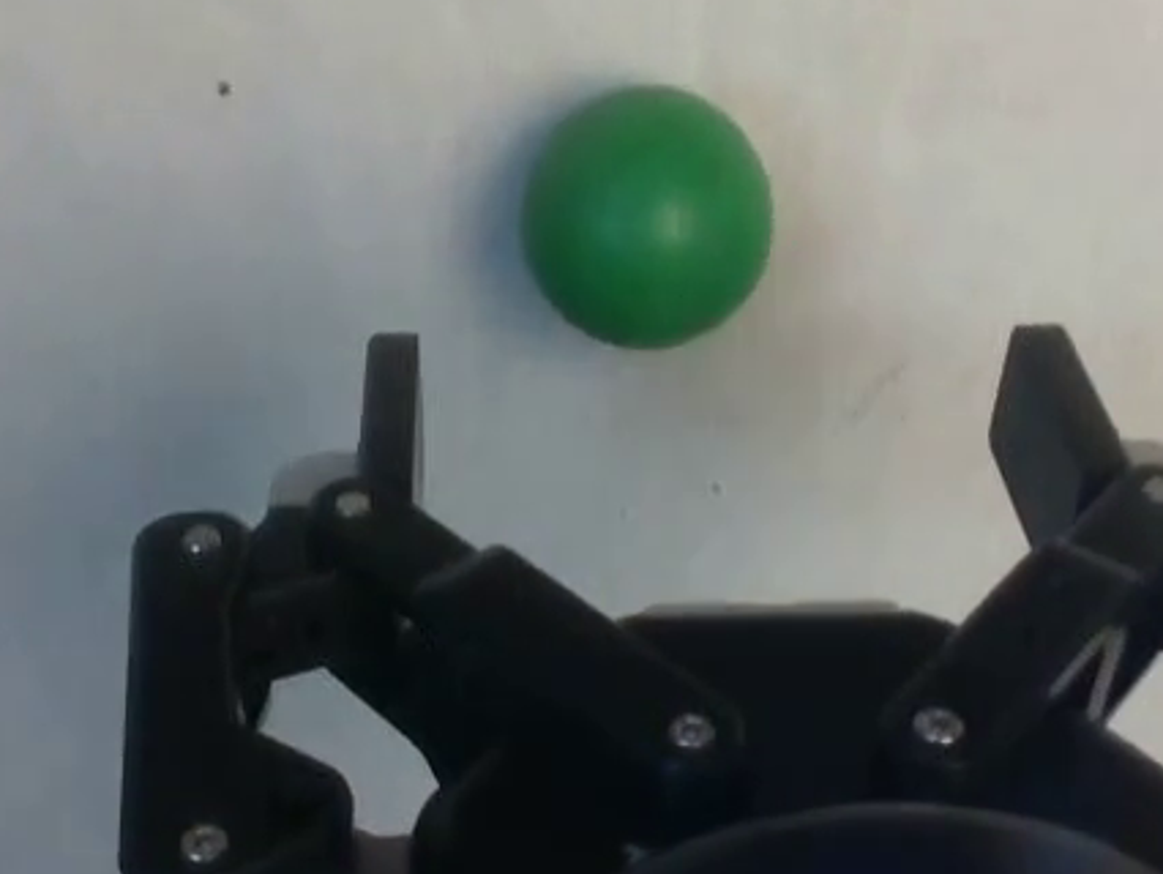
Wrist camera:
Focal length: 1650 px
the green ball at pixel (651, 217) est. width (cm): 4.2
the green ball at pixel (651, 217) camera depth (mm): 270
